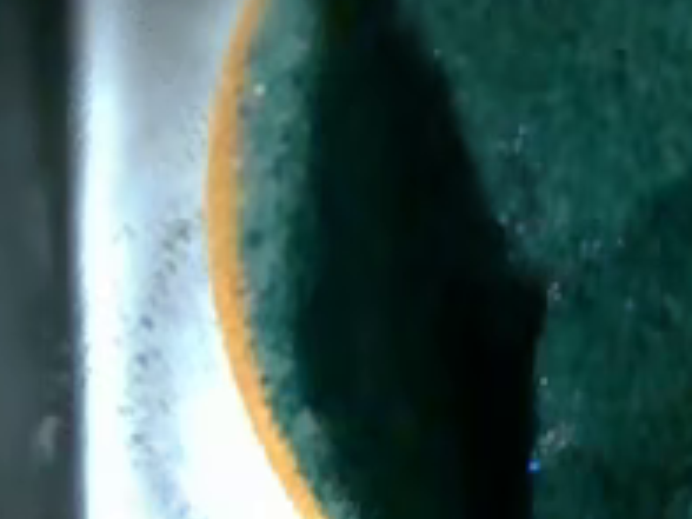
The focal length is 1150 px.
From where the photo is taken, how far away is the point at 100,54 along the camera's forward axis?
212mm

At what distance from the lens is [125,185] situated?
221mm

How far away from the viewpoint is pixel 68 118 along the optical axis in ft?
0.714

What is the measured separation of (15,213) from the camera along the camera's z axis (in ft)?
0.742

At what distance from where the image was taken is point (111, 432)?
242mm

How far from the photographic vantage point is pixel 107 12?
0.208 metres

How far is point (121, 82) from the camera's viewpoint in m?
0.213

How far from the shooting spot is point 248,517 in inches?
9.57

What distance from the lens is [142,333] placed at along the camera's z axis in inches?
9.12
